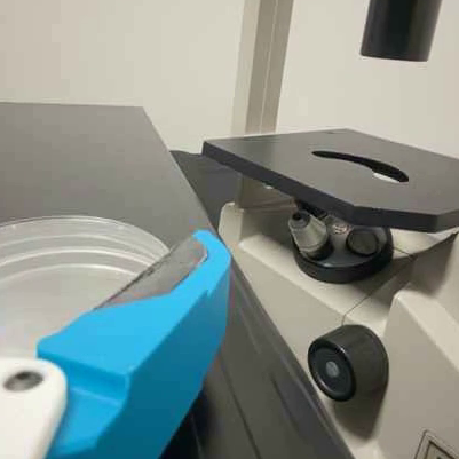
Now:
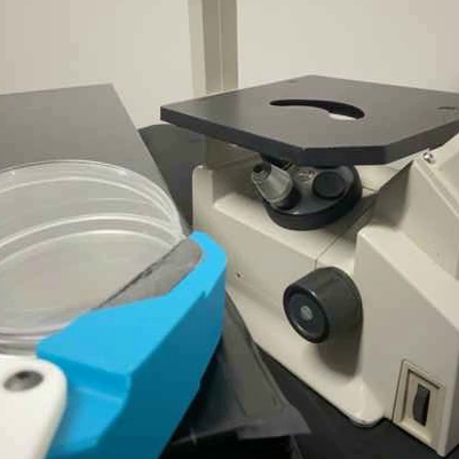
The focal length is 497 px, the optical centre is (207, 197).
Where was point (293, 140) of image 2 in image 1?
[342, 195]
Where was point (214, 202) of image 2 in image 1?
[240, 240]
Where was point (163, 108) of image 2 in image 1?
[206, 142]
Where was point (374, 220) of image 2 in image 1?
[410, 284]
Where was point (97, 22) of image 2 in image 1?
[132, 44]
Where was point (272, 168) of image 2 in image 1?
[311, 218]
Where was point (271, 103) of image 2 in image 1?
[314, 153]
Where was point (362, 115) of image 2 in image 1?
[406, 179]
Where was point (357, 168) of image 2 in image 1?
[392, 230]
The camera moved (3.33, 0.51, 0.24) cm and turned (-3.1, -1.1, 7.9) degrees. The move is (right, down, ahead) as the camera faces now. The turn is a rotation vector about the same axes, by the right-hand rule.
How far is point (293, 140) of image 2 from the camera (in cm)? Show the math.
Same point in image 1: (342, 195)
Lens distortion: small
Corrected for the turn = (342, 195) rotated by (3.1, 1.1, -7.9) degrees = (349, 149)
Parallax in x = 349 - 293 = 56 px
Pixels from centre = 349 - 207 = 142 px
Depth = (focal length · move right - pixels from centre · move ahead) / parallax = (497 · 3.33 - 142 · 0.24) / 56 = (1655.01 - 34.08) / 56 = 1620.93 / 56 = 28.9 cm
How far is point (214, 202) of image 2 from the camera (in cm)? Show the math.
Same point in image 1: (240, 240)
Lens distortion: small
Corrected for the turn = (240, 240) rotated by (3.1, 1.1, -7.9) degrees = (253, 208)
Parallax in x = 253 - 214 = 39 px
Pixels from centre = 253 - 207 = 46 px
Depth = (focal length · move right - pixels from centre · move ahead) / parallax = (497 · 3.33 - 46 · 0.24) / 39 = (1655.01 - 11.04) / 39 = 1643.97 / 39 = 42.2 cm
